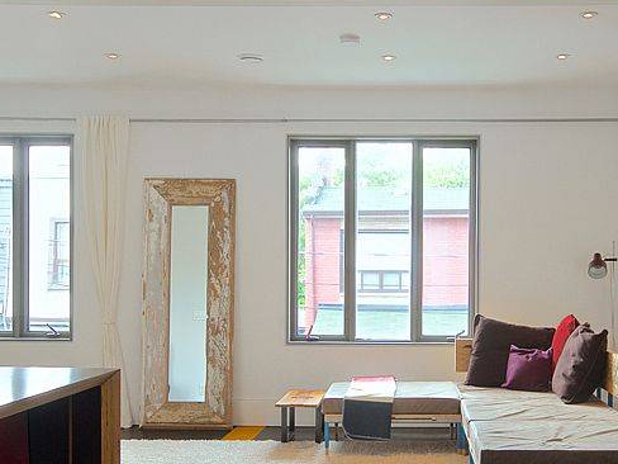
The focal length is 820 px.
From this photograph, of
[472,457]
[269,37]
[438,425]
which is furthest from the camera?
[438,425]

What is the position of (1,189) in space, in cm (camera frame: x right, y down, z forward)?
(-261, -34, 714)

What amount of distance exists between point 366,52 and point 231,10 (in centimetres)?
117

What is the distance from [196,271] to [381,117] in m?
1.98

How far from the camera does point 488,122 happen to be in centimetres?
678

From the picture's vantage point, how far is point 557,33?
525cm

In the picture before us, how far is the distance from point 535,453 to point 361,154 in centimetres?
371

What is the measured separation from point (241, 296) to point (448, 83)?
2.38 meters

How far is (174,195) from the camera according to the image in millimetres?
6850

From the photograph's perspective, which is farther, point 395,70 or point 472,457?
point 395,70

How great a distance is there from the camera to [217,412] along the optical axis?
6.58 metres

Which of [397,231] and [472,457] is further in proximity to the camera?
[397,231]

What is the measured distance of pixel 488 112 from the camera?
677 cm

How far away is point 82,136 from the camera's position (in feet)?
22.7

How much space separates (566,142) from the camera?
6.70m

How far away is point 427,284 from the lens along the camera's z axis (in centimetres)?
683

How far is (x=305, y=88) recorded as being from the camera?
22.5 feet

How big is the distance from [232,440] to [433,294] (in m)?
2.08

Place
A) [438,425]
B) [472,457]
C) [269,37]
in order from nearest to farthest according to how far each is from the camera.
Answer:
[472,457], [269,37], [438,425]

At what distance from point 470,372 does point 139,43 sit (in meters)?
3.30

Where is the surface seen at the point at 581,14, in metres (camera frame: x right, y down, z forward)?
(1.58, -1.24, 4.84)

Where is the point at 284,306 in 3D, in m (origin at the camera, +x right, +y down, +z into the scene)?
(-0.20, 0.62, 6.76)
